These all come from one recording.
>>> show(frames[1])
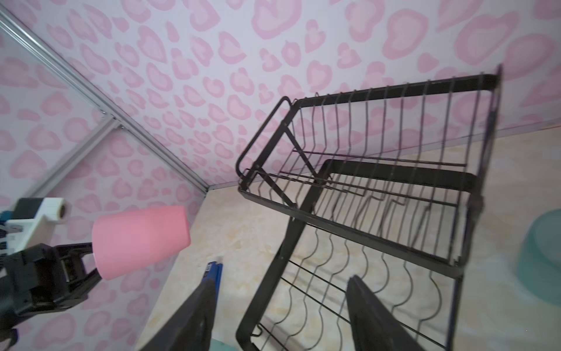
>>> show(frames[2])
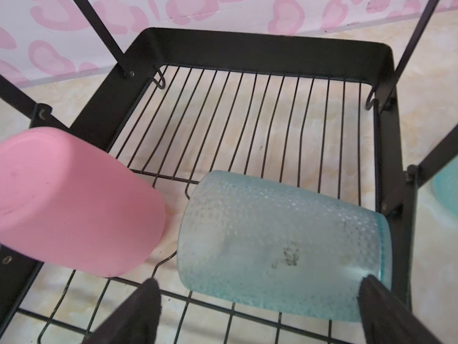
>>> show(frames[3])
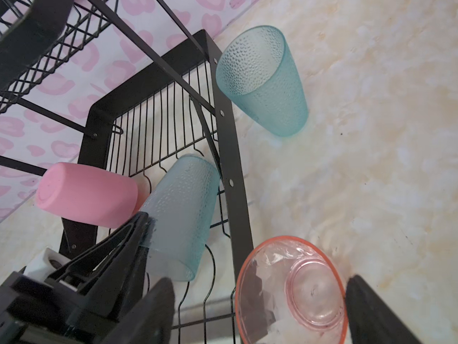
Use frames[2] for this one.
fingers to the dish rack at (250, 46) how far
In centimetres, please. 24.7 cm.
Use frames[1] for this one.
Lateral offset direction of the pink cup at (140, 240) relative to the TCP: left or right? Pretty sure it's left.
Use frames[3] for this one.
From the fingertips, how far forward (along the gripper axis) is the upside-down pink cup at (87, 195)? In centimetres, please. Around 20.1 cm to go.
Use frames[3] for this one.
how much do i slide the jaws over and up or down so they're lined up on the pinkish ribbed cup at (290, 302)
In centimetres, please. Jog 3.7 cm right and 15.2 cm down.
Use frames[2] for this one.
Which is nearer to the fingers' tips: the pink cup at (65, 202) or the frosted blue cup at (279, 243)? It's the frosted blue cup that's closer.
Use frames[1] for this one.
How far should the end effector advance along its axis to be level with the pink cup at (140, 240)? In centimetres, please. About 12.6 cm.
